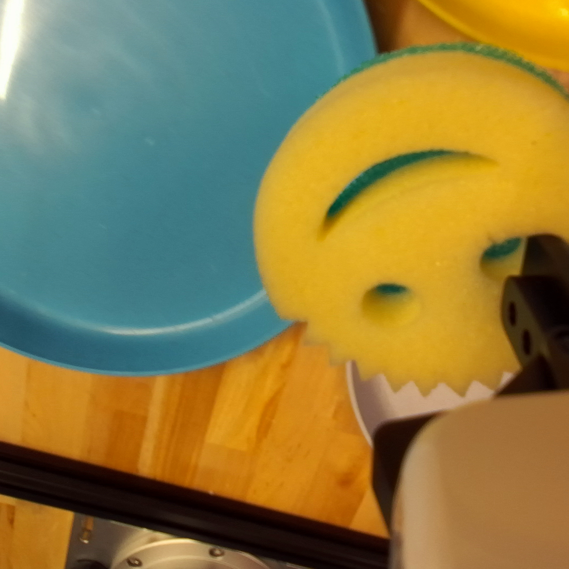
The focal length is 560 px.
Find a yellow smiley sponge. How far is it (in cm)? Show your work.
Position in the image: (441, 160)
Edges: (294, 125), (519, 264)
Size in the image = √((519 - 294)² + (264 - 125)²) = 264 px
True size ≈ 7.2 cm
Depth = focal length · true size / size in the image = 560 · 7.2 / 264 = 15.3 cm
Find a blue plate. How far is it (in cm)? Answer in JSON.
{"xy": [61, 127], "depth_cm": 25.3}
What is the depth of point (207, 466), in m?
0.347
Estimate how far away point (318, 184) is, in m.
0.139
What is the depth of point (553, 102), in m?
0.128
